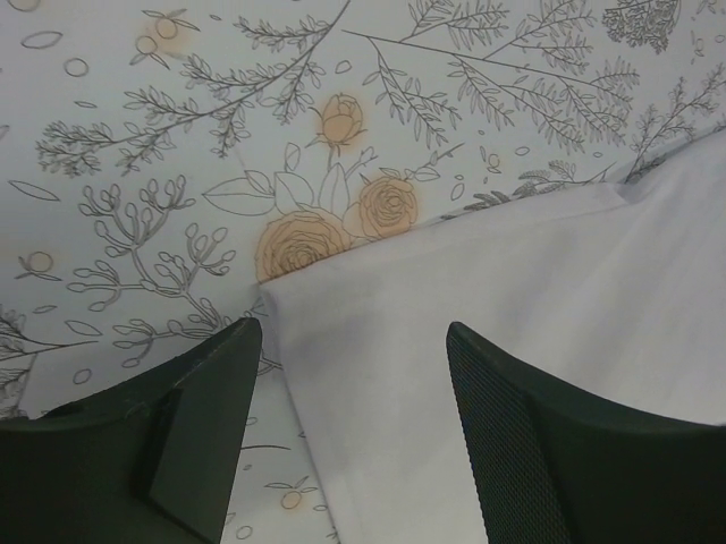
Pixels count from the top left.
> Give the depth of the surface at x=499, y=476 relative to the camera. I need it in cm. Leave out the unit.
9.3
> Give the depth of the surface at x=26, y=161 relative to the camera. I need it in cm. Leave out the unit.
14.0
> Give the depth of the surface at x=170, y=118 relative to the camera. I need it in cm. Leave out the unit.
15.3
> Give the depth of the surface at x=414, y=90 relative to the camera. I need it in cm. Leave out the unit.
18.3
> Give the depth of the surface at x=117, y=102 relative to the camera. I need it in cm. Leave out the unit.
14.6
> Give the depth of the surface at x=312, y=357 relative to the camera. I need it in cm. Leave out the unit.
18.3
